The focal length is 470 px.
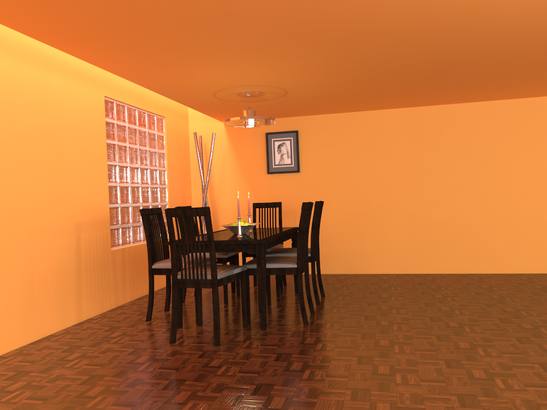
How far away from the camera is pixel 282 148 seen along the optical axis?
17.0 ft

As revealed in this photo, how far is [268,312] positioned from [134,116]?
7.10 ft

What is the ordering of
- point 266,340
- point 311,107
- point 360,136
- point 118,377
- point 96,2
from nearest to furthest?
1. point 96,2
2. point 118,377
3. point 266,340
4. point 311,107
5. point 360,136

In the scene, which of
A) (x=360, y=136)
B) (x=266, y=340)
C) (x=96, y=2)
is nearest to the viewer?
(x=96, y=2)

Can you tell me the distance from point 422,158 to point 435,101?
586 millimetres

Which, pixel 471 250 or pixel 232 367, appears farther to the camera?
pixel 471 250

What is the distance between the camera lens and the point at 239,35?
2.54m

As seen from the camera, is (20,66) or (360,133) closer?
(20,66)

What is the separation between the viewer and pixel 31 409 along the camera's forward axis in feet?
6.42

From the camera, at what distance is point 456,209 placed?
4784 mm

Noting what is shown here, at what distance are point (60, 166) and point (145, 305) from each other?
1.32 m

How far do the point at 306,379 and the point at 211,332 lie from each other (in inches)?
39.5

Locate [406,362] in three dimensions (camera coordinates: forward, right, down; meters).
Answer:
(2.32, 0.65, 0.77)

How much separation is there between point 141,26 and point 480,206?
3.72m

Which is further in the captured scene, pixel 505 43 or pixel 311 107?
pixel 311 107

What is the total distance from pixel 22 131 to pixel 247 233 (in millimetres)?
1677

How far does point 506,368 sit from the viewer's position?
2.20 m

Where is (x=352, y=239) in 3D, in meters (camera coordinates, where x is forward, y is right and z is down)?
(5.03, 0.84, 0.37)

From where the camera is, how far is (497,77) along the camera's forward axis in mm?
3710

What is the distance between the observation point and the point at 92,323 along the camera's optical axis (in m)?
3.37

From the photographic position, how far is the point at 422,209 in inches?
191

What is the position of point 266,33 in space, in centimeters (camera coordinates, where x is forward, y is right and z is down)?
(252, -4, -92)

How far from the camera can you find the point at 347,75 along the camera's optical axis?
346 cm
